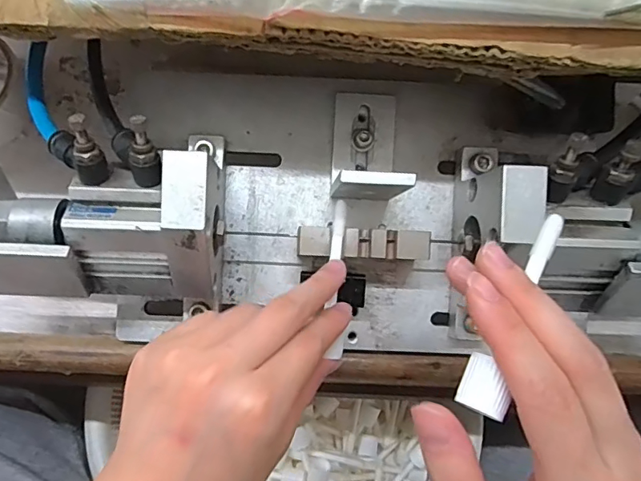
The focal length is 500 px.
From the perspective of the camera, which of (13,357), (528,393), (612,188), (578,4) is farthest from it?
(13,357)

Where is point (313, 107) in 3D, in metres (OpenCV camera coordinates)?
(-0.005, -0.078, 0.295)

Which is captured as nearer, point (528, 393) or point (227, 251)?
point (528, 393)

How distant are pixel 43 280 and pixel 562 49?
0.259 metres

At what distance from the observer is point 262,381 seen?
187 mm

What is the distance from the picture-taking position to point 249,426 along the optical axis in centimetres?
17.8

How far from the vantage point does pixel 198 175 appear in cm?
22.3

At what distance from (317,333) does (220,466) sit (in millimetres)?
69

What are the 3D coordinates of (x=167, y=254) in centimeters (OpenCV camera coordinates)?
(-7.4, 0.7, 23.5)

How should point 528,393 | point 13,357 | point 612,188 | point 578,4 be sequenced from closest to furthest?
point 528,393 < point 578,4 < point 612,188 < point 13,357

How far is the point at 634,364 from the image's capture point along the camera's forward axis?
0.314 metres

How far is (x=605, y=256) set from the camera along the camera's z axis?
0.246 metres

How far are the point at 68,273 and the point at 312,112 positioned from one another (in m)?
0.161

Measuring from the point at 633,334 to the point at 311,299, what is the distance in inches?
9.02

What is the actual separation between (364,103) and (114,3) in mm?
142

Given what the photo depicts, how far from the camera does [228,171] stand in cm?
29.2

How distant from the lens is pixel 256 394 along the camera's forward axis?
181mm

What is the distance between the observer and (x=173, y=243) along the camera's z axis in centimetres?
22.9

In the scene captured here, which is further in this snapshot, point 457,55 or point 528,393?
point 457,55

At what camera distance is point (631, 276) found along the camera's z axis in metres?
0.242

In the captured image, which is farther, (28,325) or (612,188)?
(28,325)

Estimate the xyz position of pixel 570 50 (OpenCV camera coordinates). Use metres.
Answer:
(0.104, -0.080, 0.219)

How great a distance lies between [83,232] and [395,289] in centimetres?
17.4
